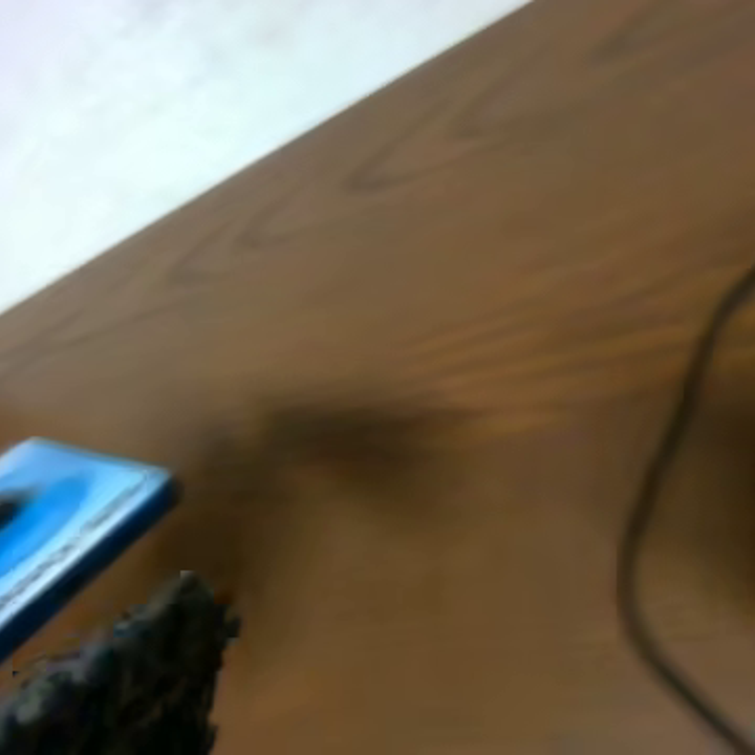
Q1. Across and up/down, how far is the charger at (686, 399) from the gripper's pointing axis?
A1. Right: 9cm, down: 6cm

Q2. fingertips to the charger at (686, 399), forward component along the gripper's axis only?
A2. 18cm

